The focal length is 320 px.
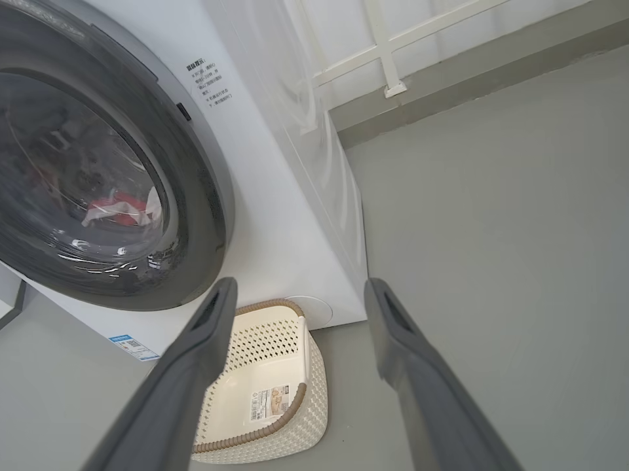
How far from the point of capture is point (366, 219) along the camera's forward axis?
2.693ft

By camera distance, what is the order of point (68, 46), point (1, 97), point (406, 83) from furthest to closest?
point (406, 83), point (1, 97), point (68, 46)

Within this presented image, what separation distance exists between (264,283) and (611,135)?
29.81 inches

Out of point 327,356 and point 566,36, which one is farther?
point 566,36

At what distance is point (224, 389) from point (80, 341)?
0.636m

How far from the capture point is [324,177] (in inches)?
21.21

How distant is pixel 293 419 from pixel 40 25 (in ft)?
1.620

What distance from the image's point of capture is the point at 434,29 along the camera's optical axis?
3.175 ft

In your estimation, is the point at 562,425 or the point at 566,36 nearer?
the point at 562,425

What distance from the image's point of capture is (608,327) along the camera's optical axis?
17.59 inches

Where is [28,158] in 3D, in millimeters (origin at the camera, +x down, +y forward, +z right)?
(-125, 475, -464)

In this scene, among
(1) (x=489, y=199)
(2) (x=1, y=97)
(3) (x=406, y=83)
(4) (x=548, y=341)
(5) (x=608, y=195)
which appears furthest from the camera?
(3) (x=406, y=83)

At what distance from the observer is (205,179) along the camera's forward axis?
14.02 inches

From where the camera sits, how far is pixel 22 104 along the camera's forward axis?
0.402 metres

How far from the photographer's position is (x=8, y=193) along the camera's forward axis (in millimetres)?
454

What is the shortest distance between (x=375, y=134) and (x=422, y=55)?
308 mm

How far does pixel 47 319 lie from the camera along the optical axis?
3.732ft

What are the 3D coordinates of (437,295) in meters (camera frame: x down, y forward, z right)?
(0.107, 0.591, 0.217)

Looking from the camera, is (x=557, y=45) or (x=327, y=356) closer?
(x=327, y=356)

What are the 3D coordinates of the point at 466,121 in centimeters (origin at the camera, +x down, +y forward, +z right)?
(-32.3, 93.3, 42.5)

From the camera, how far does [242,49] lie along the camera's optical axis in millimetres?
343

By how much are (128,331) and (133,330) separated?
0.016 m

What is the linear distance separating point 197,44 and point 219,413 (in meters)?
0.602
